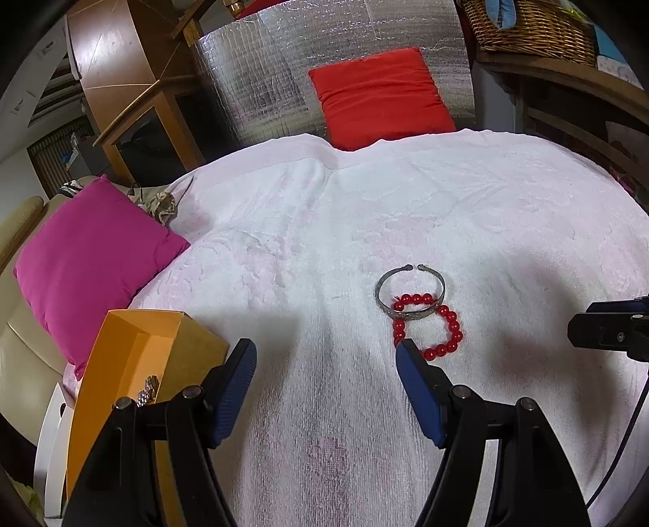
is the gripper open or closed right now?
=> the gripper at the bottom of the picture is open.
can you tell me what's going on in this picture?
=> a black gripper reaches over a surface covered in a pale cloth, with a metal bangle, a red bead bracelet and an open box on it, and bright cushions around the edge.
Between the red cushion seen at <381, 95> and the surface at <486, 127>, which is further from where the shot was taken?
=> the surface at <486, 127>
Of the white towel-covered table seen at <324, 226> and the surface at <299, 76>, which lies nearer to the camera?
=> the white towel-covered table seen at <324, 226>
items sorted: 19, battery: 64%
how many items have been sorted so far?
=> 19 items
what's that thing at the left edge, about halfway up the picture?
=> it's a bright magenta cushion.
